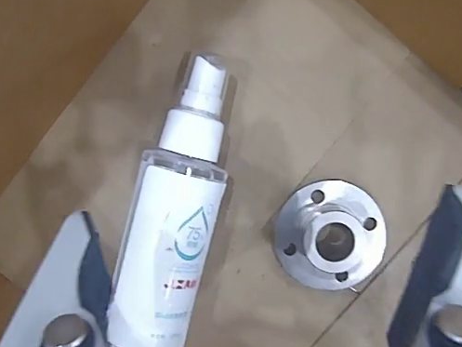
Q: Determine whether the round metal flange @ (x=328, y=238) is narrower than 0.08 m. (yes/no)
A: Yes.
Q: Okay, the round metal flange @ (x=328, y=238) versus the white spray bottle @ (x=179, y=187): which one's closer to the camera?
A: white spray bottle
